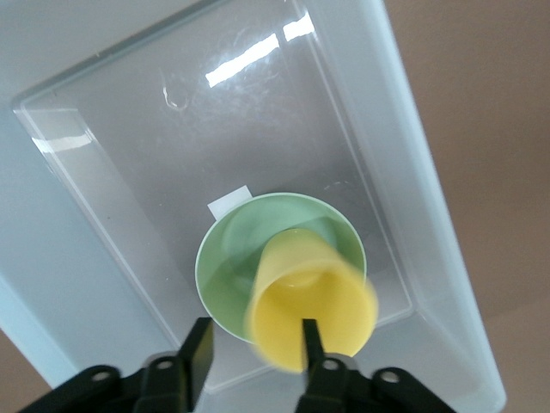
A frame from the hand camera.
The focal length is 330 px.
**Question:** Does the bowl seen at (225, 259) appear on the right-hand side relative to the gripper?
**Answer:** no

**Question:** How much further along its pointing direction must the tool tip go to reach the level of the bowl seen at (225, 259)? Answer in cm. Roughly is fine.
**Answer:** Roughly 12 centimetres ahead of the tips.

**Question:** In the robot's wrist image, does the tool tip move up or down to aim at the bowl seen at (225, 259)?
**Answer:** That's a move up.

